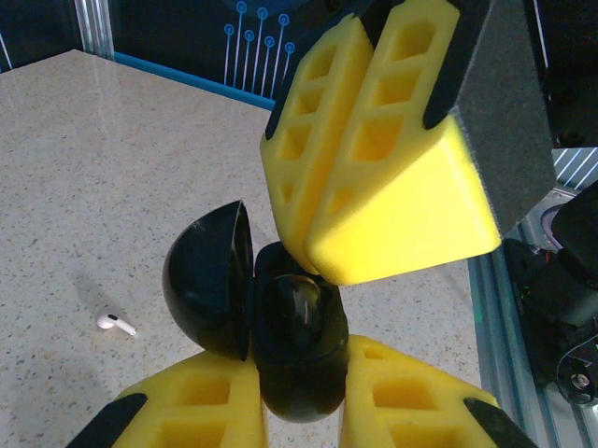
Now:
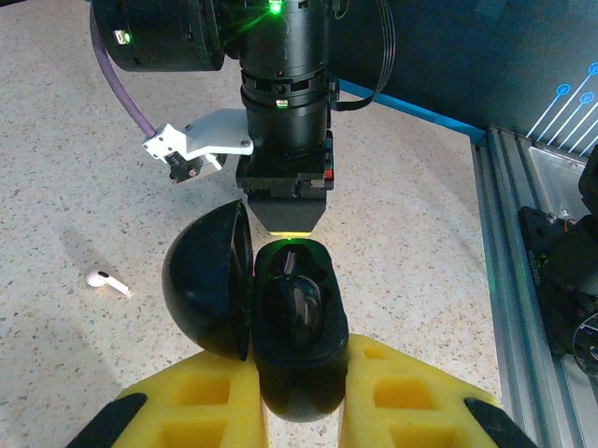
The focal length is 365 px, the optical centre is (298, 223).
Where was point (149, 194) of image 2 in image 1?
[154, 239]
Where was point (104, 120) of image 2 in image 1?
[113, 170]
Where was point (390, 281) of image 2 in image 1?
[378, 315]
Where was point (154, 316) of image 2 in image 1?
[159, 355]
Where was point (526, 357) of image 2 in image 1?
[511, 386]
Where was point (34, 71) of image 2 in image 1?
[50, 126]
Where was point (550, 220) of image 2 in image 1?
[534, 251]
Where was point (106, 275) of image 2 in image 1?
[115, 318]
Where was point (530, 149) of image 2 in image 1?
hidden
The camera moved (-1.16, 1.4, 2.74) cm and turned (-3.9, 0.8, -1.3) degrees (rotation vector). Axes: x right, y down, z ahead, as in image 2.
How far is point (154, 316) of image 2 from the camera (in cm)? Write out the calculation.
Match in image 1: (159, 355)
Lens distortion: small
With the camera's turn undone = (159, 355) rotated by (3.9, -0.8, 1.3) degrees = (154, 325)
Disparity in y = 325 − 316 = 9 px, too small to triangulate
Depth by eye ≈ 25.3 cm
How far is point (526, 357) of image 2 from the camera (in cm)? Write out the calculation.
Match in image 1: (511, 386)
Lens distortion: small
With the camera's turn undone = (511, 386) rotated by (3.9, -0.8, 1.3) degrees = (495, 360)
Disparity in x = 495 − 526 = -31 px
Pixels from centre = 495 − 298 = 197 px
Depth = (focal length × move right − pixels from centre × move ahead) / disparity = (365 × (-1.16) − 197 × 2.74) / (-31) = (-423.4 − 539.78) / (-31) = -963.18 / (-31) = 31.1 cm
